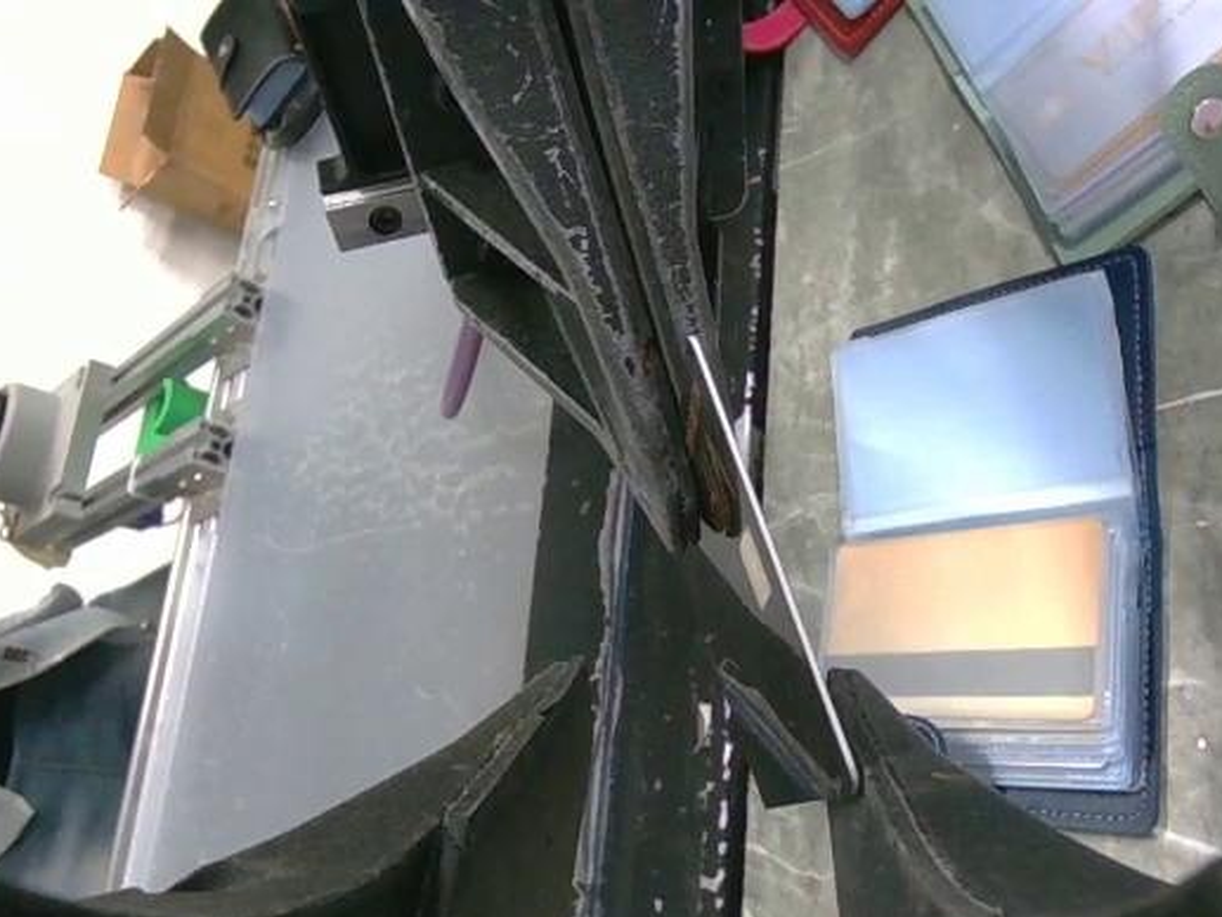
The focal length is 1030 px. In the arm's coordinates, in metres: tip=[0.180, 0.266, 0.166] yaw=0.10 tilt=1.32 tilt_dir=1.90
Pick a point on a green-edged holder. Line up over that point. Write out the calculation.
Green-edged holder: pixel (1166, 98)
Spot straight below the gripper: (1120, 802)
Gap right in the picture: about 0.049 m
Gap up in the picture: about 0.168 m
Picture right, in the arm's axes = (cos(yaw), sin(yaw)) = (cos(0.10), sin(0.10)) = (0.995, 0.100)
Picture up, in the arm's axes = (-sin(yaw), cos(yaw)) = (-0.100, 0.995)
Move = gap right * picture right + gap up * picture up = 0.049 * (0.995, 0.100) + 0.168 * (-0.100, 0.995) = (0.032, 0.172) m
Target = tip + move = (0.180, 0.266) + (0.032, 0.172) = (0.212, 0.438) m
Length of the move = sqrt(0.032^2 + 0.172^2) = 0.175 m
Lined up before moving (within 0.02 m)? 0.175 >= 0.02, so no
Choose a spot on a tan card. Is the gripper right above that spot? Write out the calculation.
Tan card: pixel (963, 620)
Spot straight below the gripper: (1120, 802)
Gap right in the picture: about -0.034 m
Gap up in the picture: about 0.052 m
Picture right, in the arm's axes = (cos(yaw), sin(yaw)) = (cos(0.10), sin(0.10)) = (0.995, 0.100)
Picture up, in the arm's axes = (-sin(yaw), cos(yaw)) = (-0.100, 0.995)
Move = gap right * picture right + gap up * picture up = -0.034 * (0.995, 0.100) + 0.052 * (-0.100, 0.995) = (-0.039, 0.048) m
Target = tip + move = (0.180, 0.266) + (-0.039, 0.048) = (0.141, 0.314) m
Length of the move = sqrt((-0.039)^2 + 0.048^2) = 0.062 m
Lined up (within 0.02 m)? 0.062 >= 0.02, so no
